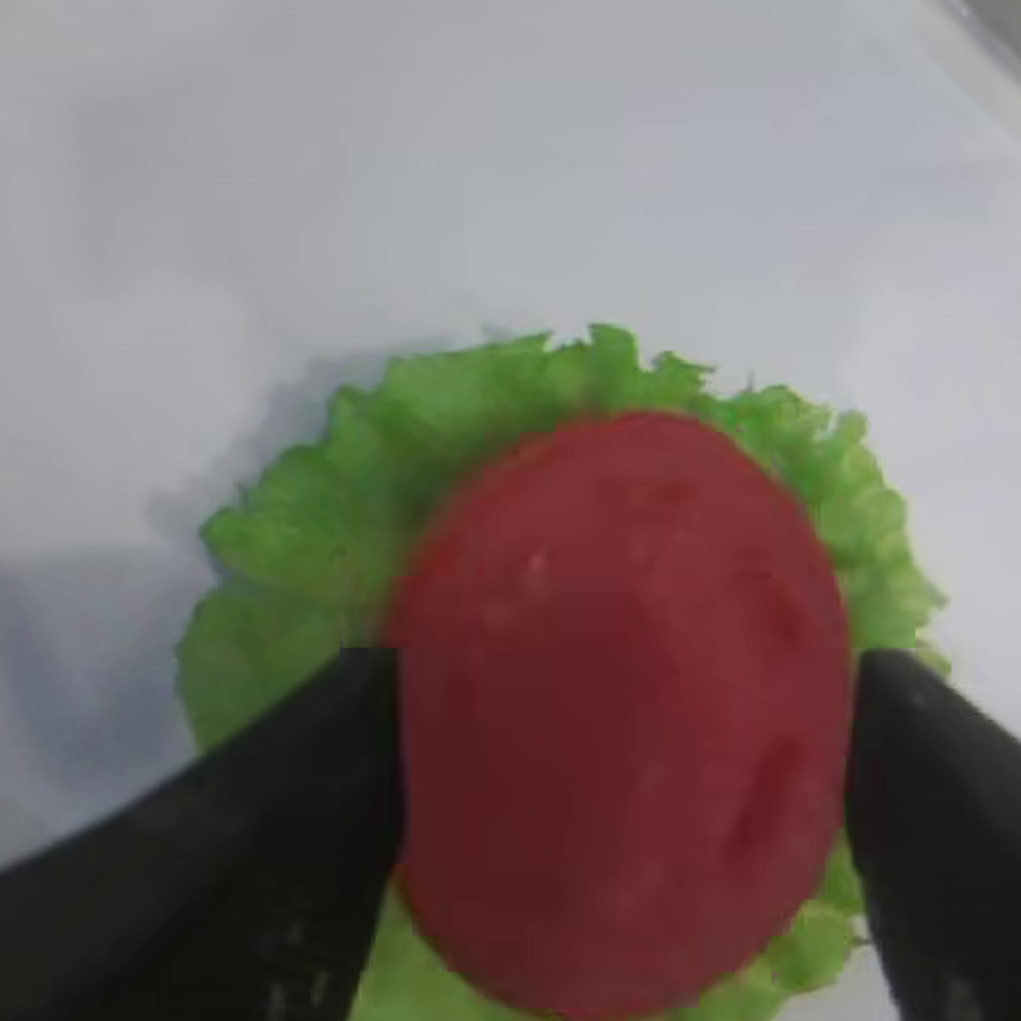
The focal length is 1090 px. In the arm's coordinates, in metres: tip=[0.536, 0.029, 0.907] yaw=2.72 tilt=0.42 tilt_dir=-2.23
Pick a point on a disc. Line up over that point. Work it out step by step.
Disc: at (615, 718)
Spot straight below the gripper: (628, 727)
Gap right in the picture ≈ -0.002 m
Gap up in the picture ≈ 0.001 m
Picture right, in the arm's axes = (cos(yaw), sin(yaw)) = (cos(2.72), sin(2.72)) = (-0.912, 0.409)
Picture up, in the arm's axes = (-sin(yaw), cos(yaw)) = (-0.409, -0.912)
Move = gap right × picture right + gap up × picture up = -0.002 × (-0.912, 0.409) + 0.001 × (-0.409, -0.912) = (0.001, -0.002) m
New position = tip + move = (0.536, 0.029) + (0.001, -0.002) = (0.537, 0.027) m
Distance to move = √(0.001² + (-0.002)²) = 0.002 m
Lined up before the move (within 0.02 m)? 0.002 < 0.02, so yes
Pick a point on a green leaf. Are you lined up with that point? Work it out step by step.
Green leaf: at (279, 585)
Spot straight below the gripper: (628, 727)
Gap right in the picture ≈ -0.048 m
Gap up in the picture ≈ 0.014 m
Picture right, in the arm's axes = (cos(yaw), sin(yaw)) = (cos(2.72), sin(2.72)) = (-0.912, 0.409)
Picture up, in the arm's axes = (-sin(yaw), cos(yaw)) = (-0.409, -0.912)
Move = gap right × picture right + gap up × picture up = -0.048 × (-0.912, 0.409) + 0.014 × (-0.409, -0.912) = (0.038, -0.032) m
New position = tip + move = (0.536, 0.029) + (0.038, -0.032) = (0.574, -0.003) m
Distance to move = √(0.038² + (-0.032)²) = 0.050 m
Lined up (within 0.02 m)? 0.050 ≥ 0.02, so no
